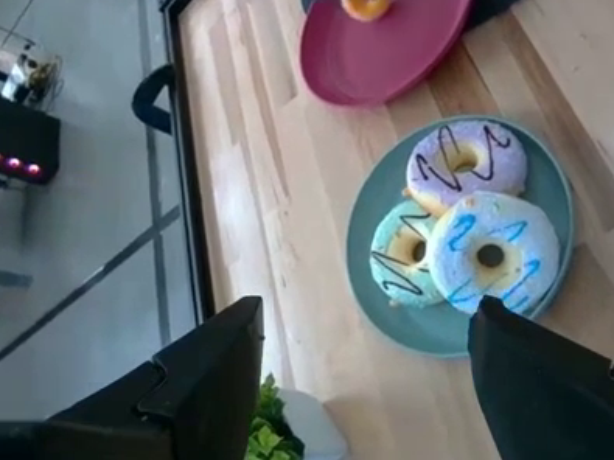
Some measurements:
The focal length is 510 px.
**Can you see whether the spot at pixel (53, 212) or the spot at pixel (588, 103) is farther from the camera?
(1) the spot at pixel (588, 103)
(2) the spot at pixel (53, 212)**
2

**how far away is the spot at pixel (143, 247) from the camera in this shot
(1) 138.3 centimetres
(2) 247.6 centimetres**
2

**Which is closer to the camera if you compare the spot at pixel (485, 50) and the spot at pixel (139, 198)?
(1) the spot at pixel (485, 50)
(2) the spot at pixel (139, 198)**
1

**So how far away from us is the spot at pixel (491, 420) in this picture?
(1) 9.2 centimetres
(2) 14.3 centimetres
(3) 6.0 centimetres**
1

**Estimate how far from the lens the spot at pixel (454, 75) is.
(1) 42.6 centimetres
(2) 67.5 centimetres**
1

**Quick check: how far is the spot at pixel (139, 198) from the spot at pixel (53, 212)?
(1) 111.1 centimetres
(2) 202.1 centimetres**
1

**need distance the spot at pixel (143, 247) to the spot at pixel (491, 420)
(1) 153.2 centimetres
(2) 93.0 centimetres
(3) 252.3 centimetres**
3

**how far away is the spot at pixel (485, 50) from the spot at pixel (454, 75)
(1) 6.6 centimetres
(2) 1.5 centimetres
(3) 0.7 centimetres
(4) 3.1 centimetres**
4

